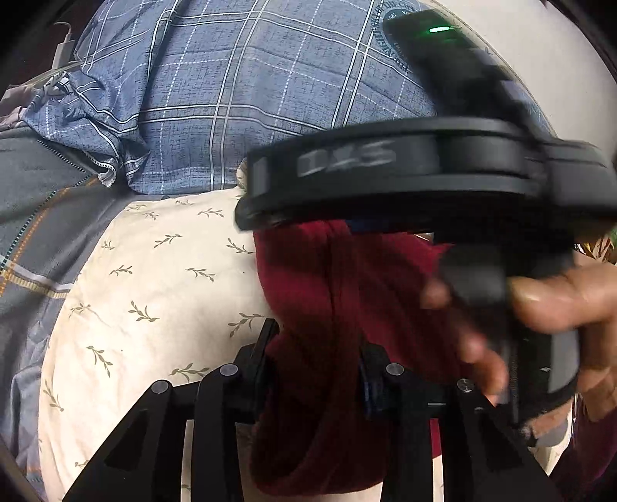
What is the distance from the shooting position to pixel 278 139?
0.265 meters

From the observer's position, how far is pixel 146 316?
0.440ft

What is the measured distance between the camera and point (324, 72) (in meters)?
0.236

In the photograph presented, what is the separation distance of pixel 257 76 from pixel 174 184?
0.175m

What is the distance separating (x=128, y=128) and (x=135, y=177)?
2.84 inches

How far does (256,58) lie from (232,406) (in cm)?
33.5

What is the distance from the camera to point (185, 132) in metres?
0.235

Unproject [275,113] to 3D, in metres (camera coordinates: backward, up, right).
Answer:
(-0.249, 0.180, -0.043)

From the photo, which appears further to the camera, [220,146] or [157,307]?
[220,146]

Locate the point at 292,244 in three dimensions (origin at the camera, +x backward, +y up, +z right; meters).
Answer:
(-0.141, 0.011, -0.010)

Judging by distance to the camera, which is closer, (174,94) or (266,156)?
(266,156)

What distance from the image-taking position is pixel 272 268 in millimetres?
135

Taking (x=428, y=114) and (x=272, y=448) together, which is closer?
(x=272, y=448)

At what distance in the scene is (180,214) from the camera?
21.4cm

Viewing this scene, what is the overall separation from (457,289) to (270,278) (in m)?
0.094

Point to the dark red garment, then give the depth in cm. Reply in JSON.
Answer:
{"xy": [328, 294], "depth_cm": 12.4}

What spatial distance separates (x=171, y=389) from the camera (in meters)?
0.067

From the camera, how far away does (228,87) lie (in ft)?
0.732
